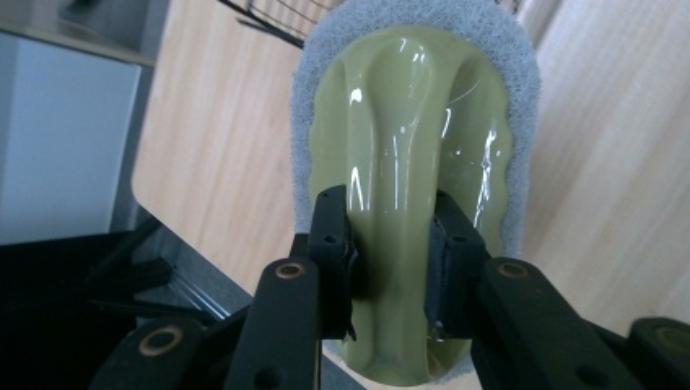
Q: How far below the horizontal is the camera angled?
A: 60 deg
